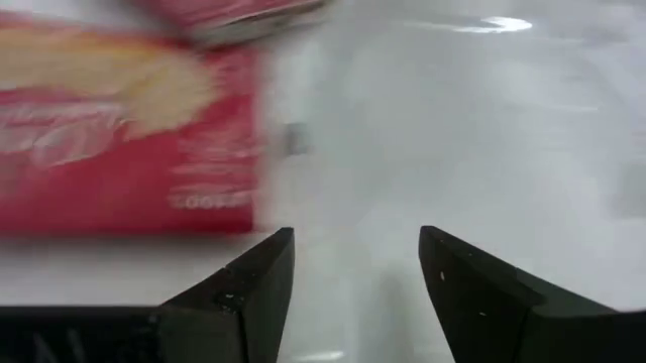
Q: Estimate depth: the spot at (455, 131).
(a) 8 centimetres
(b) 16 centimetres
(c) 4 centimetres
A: b
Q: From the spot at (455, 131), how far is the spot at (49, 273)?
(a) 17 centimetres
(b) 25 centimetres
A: a
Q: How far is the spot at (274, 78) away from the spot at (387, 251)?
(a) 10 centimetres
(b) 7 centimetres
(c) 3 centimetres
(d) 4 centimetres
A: a
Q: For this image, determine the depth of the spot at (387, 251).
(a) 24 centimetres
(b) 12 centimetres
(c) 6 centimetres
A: b
